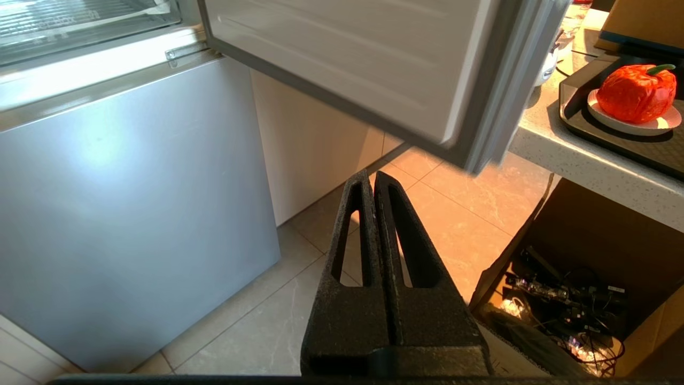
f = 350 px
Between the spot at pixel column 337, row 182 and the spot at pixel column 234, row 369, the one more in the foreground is the spot at pixel column 234, row 369.
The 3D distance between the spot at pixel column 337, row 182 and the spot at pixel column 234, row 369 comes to 2.6 ft.
